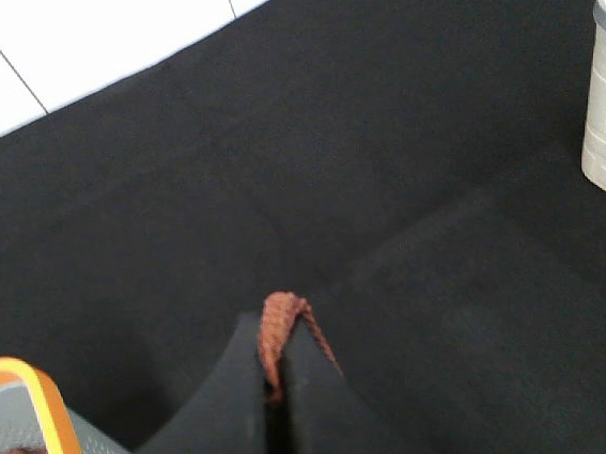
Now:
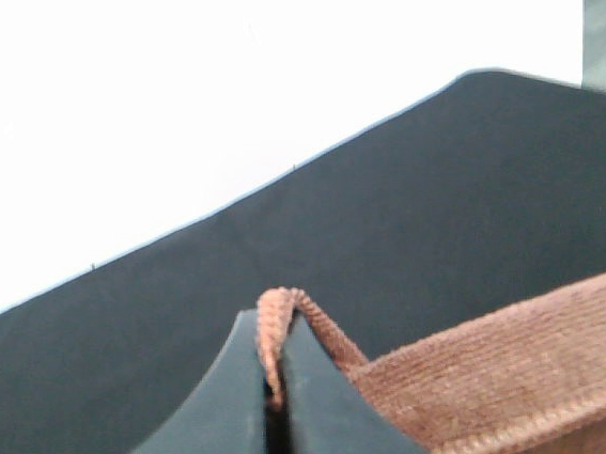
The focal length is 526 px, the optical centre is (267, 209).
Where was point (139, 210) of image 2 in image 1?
[85, 58]
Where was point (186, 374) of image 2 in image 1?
[134, 204]
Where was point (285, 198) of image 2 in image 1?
[225, 48]
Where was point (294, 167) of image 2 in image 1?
[235, 16]
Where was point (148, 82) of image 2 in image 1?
out of view
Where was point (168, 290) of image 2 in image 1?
[116, 134]
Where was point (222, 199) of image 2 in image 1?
[166, 48]
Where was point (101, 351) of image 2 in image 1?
[60, 187]
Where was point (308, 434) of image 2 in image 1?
on the gripper
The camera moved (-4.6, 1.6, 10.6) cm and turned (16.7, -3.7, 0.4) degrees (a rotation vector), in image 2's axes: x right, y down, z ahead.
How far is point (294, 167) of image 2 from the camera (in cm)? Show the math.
Same point in image 1: (235, 16)
Lens distortion: small
With the camera's turn undone = (235, 16) rotated by (-16.7, 3.7, -0.4) degrees = (269, 178)
Shift in x = 269 - 294 = -25 px
Pixels from centre = 269 - 267 = 2 px
Depth = (focal length * move right - pixels from centre * move ahead) / shift = (526 * (-4.6) - 2 * 10.6) / (-25) = (-2419.6 - 21.2) / (-25) = -2440.8 / (-25) = 97.6 cm
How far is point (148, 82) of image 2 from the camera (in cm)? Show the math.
Same point in image 1: out of view, so can't triangulate
Depth by eye ≈ 84.3 cm
